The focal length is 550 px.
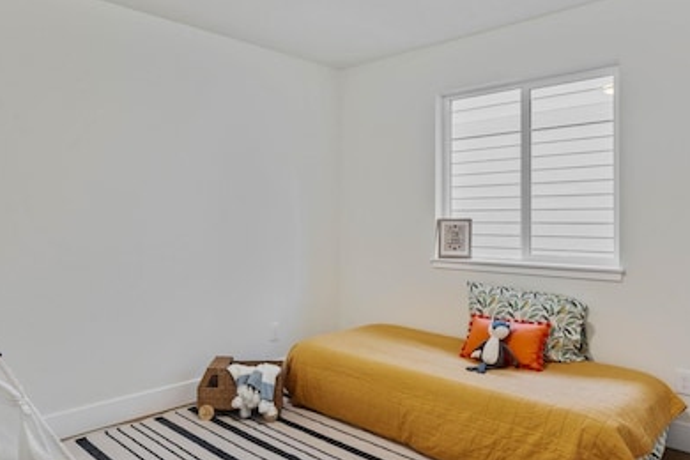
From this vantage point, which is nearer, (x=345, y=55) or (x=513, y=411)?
(x=513, y=411)

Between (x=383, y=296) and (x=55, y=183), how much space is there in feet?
7.81

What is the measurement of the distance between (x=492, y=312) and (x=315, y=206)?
160cm

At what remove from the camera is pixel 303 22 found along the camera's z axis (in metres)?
3.41

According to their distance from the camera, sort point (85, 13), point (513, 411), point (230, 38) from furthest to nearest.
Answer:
point (230, 38), point (85, 13), point (513, 411)

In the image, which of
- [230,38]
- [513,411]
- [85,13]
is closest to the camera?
[513,411]

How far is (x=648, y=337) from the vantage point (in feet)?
9.82

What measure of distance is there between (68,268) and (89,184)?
1.53 ft

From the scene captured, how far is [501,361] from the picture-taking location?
3.00 meters

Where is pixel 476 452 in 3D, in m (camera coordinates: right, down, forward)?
(0.61, 1.02, 2.60)

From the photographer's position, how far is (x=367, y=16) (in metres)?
3.32

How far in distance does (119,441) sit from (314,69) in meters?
2.91

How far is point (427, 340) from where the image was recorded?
11.9 ft

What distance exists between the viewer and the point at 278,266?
4.05 metres

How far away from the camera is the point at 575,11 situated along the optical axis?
322 cm

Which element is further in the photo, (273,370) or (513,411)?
(273,370)

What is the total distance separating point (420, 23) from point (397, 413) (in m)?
2.32

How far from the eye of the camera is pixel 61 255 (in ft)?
9.62

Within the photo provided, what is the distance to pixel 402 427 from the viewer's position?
292 cm

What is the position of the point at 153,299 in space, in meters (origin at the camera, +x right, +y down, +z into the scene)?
(-1.16, 0.42, 3.32)

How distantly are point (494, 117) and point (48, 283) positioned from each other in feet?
9.39

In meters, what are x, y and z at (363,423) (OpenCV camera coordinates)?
(0.10, 1.07, 3.11)

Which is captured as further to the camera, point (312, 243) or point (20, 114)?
point (312, 243)
